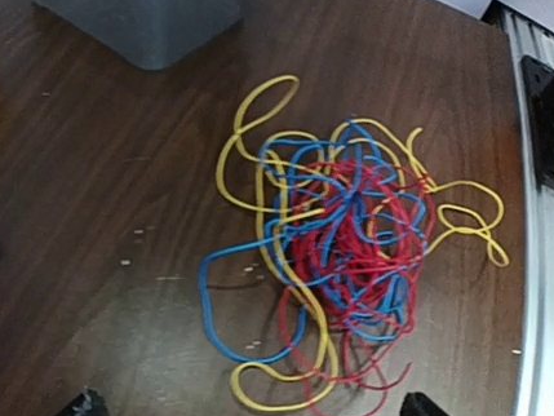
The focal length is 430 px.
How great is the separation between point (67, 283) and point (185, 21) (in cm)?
21.0

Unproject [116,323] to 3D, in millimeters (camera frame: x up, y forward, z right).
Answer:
(-67, 232, -91)

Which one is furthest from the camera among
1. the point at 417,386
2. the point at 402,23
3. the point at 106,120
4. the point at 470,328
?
the point at 402,23

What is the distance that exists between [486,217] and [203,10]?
0.279m

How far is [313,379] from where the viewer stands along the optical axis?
23.8cm

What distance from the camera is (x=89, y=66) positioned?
0.325 metres

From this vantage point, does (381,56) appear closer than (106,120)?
No

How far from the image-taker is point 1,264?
0.764 feet

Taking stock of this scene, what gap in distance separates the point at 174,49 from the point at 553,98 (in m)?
0.365

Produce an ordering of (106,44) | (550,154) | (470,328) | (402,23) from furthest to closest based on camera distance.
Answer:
(402,23), (550,154), (106,44), (470,328)

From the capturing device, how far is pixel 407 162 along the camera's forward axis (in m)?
0.334

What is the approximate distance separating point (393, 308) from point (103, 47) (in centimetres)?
31.1

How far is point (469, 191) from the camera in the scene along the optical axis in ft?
1.087

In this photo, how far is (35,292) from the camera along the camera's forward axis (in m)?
0.230

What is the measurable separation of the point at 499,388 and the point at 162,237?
24.6 centimetres

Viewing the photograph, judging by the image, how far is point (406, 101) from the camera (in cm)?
37.1

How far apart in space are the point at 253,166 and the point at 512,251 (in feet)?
0.698

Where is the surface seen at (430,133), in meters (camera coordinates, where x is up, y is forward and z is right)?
(0.063, 0.356, 0.133)

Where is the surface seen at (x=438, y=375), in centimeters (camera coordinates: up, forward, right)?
(-10.6, 25.1, 10.4)

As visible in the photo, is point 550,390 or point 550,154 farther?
point 550,154

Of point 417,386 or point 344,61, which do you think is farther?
point 344,61

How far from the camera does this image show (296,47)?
381 millimetres

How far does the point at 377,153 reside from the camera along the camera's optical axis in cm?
32.9
